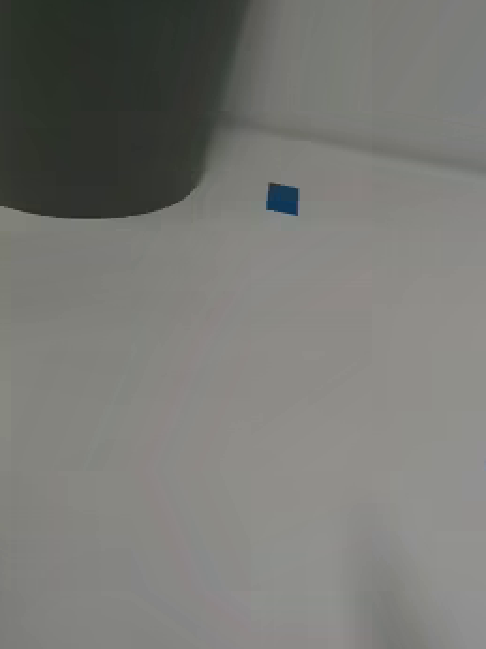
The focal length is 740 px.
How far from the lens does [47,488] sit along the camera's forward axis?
23.7cm

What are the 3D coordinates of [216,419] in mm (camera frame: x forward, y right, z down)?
(277, -10, 34)

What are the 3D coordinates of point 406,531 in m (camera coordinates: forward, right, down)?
(0.253, 0.053, 0.067)

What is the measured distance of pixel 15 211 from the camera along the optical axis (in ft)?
1.207

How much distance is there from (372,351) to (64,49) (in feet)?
0.633

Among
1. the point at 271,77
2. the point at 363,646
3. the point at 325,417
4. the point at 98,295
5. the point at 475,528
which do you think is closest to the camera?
the point at 363,646

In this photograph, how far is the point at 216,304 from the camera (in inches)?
13.23

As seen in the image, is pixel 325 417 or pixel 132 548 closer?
pixel 132 548

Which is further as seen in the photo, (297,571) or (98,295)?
(98,295)

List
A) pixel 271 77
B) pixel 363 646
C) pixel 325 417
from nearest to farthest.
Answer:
pixel 363 646
pixel 325 417
pixel 271 77

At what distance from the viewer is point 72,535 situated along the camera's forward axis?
22.6cm

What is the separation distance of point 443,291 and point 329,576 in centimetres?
19.4

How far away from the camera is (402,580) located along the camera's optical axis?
0.779ft

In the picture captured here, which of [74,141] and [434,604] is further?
[74,141]

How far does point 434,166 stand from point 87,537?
1.303ft

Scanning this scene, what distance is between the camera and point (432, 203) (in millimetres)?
475

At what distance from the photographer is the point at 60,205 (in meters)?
0.367

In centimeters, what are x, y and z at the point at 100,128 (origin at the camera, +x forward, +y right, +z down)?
(34.6, -6.9, -9.5)

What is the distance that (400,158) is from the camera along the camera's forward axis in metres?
0.530

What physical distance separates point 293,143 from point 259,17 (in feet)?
0.294

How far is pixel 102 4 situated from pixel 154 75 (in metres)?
0.044

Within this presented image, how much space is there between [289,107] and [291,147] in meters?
0.031

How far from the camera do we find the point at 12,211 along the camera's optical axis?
36.7 cm
